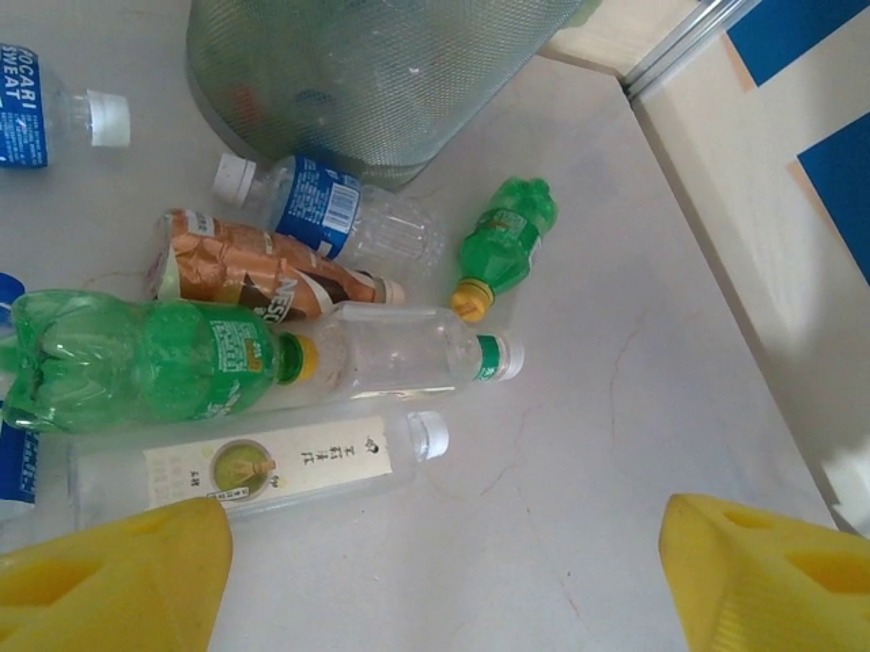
<question>Getting the white-labelled bottle near [267, 461] to the green bottle near [496, 254] means moving it which way on screen, right or left?
[A] left
[B] right</question>
<answer>[B] right</answer>
<question>Relative to the white-labelled bottle near [267, 461], where is the white cap near [110, 109] along the camera's left/right, up/down and forward/back axes?
[A] 105 mm to the left / 193 mm down / 43 mm forward
[B] 105 mm to the left / 193 mm up / 43 mm forward
[C] 105 mm to the right / 193 mm down / 43 mm forward
[D] 105 mm to the right / 193 mm up / 43 mm forward</question>
<answer>[B] 105 mm to the left / 193 mm up / 43 mm forward</answer>
<question>To get to the green bottle near [496, 254], what vertical direction in the photo does the white-labelled bottle near [267, 461] need to move in?
[A] up
[B] down</question>
<answer>[A] up</answer>
<question>Would you say the green bottle near [496, 254] is farther from the viewer than the white-labelled bottle near [267, 461], or closer to the viewer?
[A] closer
[B] farther</question>
<answer>[B] farther</answer>
